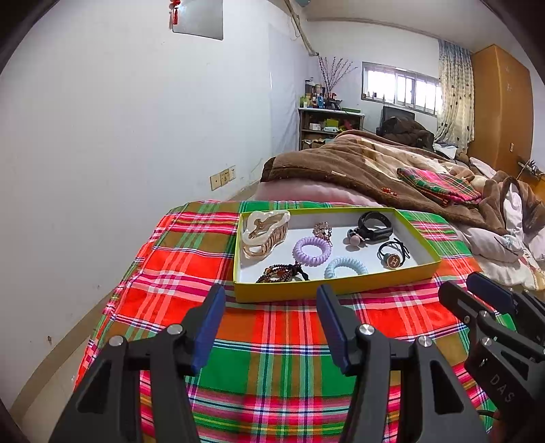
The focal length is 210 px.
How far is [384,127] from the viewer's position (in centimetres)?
193.8

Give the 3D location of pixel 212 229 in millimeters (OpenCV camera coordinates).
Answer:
(-96, -8, 343)

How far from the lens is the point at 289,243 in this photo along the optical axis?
0.312 metres

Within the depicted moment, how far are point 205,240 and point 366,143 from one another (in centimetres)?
108.6

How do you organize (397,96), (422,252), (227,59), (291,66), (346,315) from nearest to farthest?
(346,315) < (422,252) < (227,59) < (291,66) < (397,96)

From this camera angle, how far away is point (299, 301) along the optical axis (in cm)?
22.5

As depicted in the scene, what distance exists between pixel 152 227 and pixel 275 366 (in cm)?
94.7

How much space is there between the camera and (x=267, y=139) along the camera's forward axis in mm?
1662

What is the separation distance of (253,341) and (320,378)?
0.242ft

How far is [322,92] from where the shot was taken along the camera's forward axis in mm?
2145

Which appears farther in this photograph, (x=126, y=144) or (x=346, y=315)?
(x=126, y=144)

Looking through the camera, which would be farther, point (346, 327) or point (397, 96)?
point (397, 96)

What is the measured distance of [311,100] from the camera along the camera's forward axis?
206.5cm

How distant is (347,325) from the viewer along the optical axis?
7.9 centimetres

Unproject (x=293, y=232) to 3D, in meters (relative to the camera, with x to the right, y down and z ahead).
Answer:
(0.039, -0.003, 0.334)

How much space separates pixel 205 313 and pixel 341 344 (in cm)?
6.1

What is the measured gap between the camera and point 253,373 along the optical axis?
15.6 cm

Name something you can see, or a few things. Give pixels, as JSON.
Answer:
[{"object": "window", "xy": [399, 89]}]
